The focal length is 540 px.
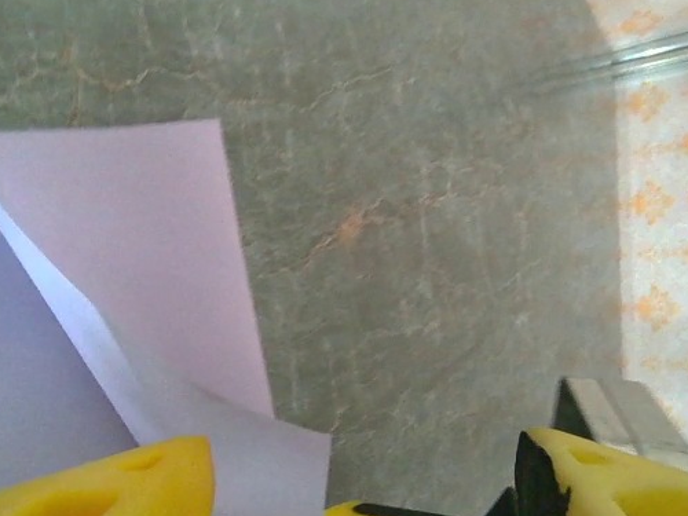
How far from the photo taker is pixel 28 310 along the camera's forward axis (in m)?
0.122

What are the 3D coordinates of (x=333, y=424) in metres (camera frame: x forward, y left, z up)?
(0.205, 0.004, -0.063)

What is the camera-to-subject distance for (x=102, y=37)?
13.9 cm

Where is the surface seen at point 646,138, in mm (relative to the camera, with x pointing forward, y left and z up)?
(728, -415, 164)

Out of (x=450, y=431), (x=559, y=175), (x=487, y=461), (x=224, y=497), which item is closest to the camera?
(x=224, y=497)

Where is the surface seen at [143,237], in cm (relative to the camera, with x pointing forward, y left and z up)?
(14.6, 5.3, 0.5)

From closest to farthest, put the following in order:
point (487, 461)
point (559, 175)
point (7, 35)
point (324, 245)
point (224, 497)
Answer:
1. point (7, 35)
2. point (224, 497)
3. point (324, 245)
4. point (487, 461)
5. point (559, 175)

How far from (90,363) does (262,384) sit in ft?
0.196

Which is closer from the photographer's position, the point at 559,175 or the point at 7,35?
the point at 7,35

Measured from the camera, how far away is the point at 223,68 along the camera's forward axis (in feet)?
0.561

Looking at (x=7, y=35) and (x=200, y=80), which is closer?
(x=7, y=35)

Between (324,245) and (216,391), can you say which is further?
(324,245)

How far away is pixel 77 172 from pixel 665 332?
72.9 centimetres

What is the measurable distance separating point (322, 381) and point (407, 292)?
0.071 m

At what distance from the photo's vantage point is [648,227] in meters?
0.708

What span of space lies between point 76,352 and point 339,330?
10.2 cm

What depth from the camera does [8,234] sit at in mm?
120

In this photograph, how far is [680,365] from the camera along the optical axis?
658mm

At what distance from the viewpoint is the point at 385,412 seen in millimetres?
234

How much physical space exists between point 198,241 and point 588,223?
49.0 centimetres

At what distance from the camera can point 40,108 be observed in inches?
4.98

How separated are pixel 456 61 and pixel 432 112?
0.162 ft

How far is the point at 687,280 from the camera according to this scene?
2.196 feet
